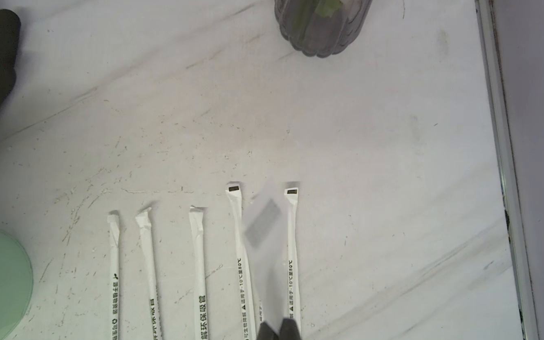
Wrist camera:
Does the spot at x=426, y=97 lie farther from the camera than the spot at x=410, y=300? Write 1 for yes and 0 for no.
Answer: 1
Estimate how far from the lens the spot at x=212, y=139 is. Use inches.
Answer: About 11.7 inches.
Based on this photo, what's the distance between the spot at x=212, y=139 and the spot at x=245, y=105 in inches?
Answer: It's about 2.0 inches.
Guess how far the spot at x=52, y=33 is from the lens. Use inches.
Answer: It's roughly 11.7 inches from the lens.
